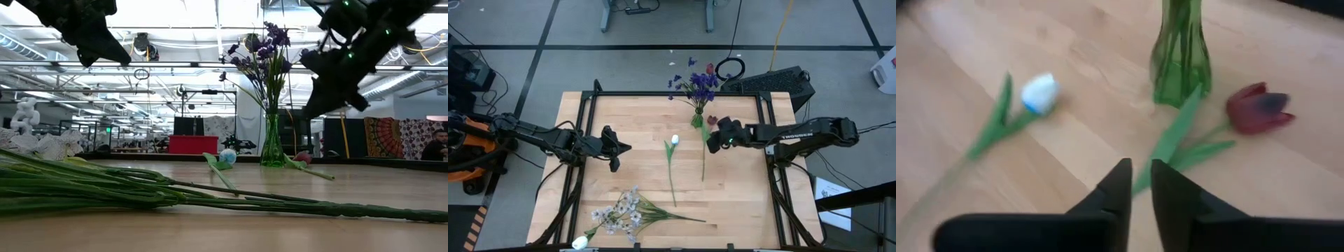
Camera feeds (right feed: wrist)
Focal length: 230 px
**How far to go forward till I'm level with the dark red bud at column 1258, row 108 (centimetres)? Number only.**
8.4

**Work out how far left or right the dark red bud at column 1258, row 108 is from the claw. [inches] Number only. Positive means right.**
4.1

